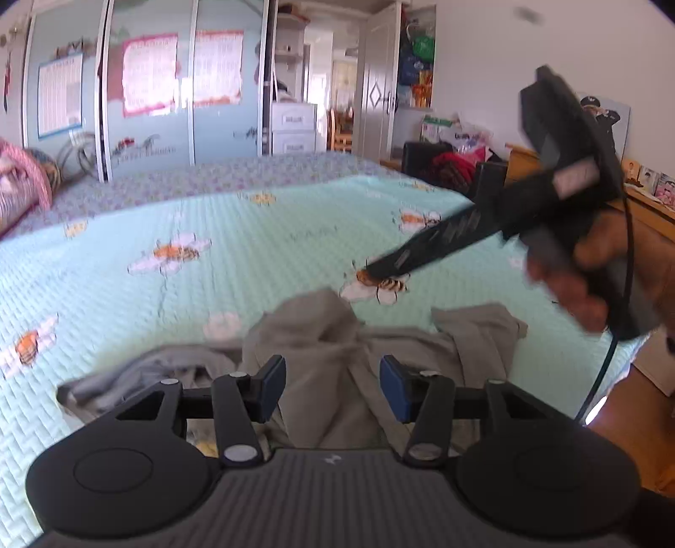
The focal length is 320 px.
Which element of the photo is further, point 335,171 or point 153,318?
point 335,171

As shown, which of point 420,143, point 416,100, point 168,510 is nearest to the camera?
point 168,510

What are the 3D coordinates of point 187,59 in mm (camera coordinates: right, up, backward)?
(-1064, 1670, -1690)

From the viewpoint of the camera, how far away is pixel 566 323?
0.398 meters

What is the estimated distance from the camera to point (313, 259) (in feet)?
1.774

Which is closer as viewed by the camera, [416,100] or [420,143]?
[420,143]

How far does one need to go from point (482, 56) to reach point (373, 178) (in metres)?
1.772

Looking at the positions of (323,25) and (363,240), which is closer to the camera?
(363,240)

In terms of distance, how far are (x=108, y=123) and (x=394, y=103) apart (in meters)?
2.357

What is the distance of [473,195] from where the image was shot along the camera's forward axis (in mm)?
1452

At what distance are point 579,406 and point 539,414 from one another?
329mm

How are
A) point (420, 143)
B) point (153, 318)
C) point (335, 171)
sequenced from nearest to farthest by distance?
point (153, 318) < point (335, 171) < point (420, 143)

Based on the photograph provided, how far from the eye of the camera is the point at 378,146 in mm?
2805

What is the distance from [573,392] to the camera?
0.915 ft

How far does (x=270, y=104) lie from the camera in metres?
2.172

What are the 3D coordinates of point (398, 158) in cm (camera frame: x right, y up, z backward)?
(60.5, 116.0, -266.1)

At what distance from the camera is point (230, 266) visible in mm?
507

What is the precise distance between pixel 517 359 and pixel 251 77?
2537mm

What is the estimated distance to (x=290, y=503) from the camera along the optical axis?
0.138 ft

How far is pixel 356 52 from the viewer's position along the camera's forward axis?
9.893ft

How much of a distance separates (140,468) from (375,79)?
333.2 centimetres

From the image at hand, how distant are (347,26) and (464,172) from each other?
2611 mm

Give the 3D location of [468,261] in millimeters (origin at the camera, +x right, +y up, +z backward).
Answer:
(266, 46, -571)
